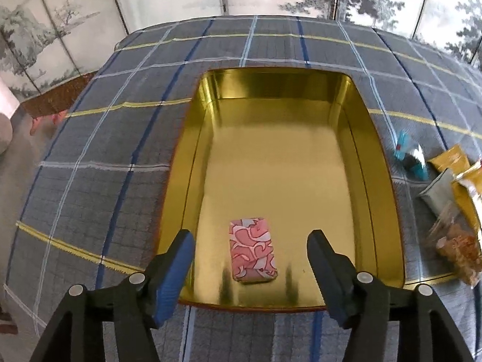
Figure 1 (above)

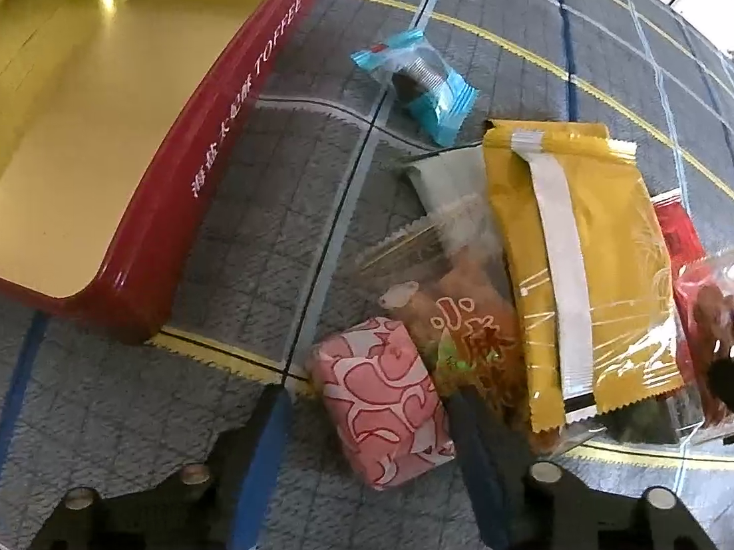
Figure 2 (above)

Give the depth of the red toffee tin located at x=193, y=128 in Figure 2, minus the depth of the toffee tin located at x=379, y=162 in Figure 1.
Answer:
-63 millimetres
